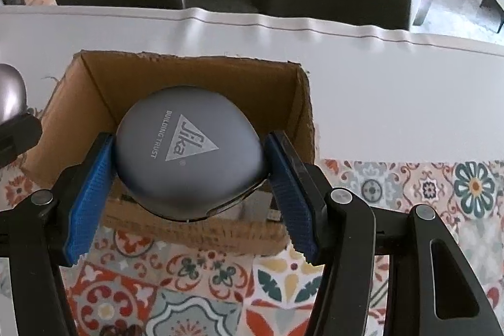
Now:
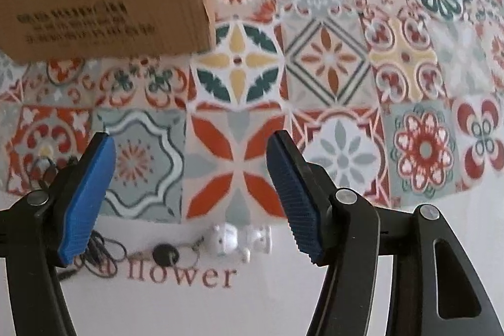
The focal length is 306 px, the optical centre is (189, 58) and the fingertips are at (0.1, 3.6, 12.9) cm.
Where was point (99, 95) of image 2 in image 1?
[165, 277]
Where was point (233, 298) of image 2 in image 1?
out of view
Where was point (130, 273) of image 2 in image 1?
out of view
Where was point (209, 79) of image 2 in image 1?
[267, 280]
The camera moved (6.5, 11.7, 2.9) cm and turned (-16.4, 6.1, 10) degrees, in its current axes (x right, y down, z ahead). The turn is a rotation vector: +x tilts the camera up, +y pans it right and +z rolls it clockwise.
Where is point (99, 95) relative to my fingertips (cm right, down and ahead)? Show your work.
In image 1: (165, 277)
Lens distortion: too large to triangulate
Depth by eye ≈ 29.0 cm
Right of the camera ≈ -8.9 cm
Down from the camera ≈ 3.6 cm
From the fingertips = (right, down, depth) − fingertips = (-8.9, 3.6, 29.0) − (0.1, 3.6, 12.9) = (-9.0, 0.0, 16.1) cm
If I closed now, would that point be between the fingertips? no
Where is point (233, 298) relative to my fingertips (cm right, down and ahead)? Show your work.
In image 1: out of view, so can't triangulate
Depth by eye ≈ 18.6 cm
Right of the camera ≈ 3.5 cm
Down from the camera ≈ 19.1 cm
From the fingertips = (right, down, depth) − fingertips = (3.5, 19.1, 18.6) − (0.1, 3.6, 12.9) = (3.4, 15.5, 5.7) cm
If I closed now, would that point be between the fingertips? no
